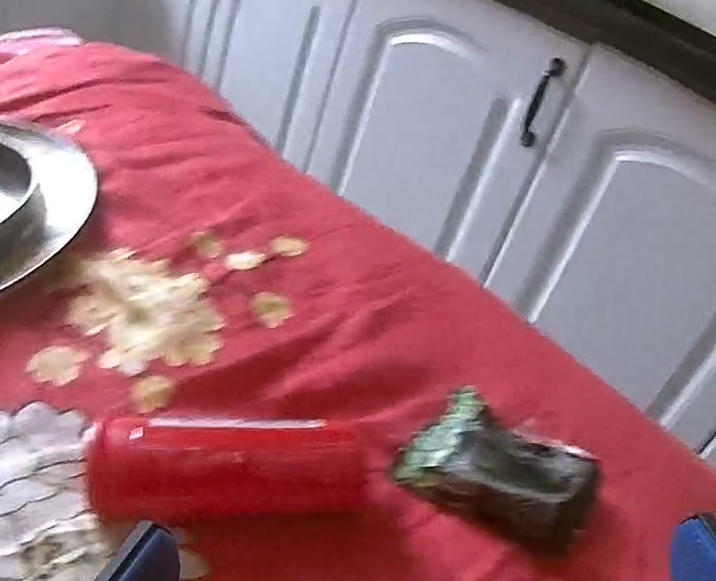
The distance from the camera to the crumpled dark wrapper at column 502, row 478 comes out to 0.210 m.
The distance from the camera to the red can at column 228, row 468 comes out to 0.177 m.
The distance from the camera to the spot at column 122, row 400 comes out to 0.210 m.
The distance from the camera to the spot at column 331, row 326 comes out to 0.270 m.
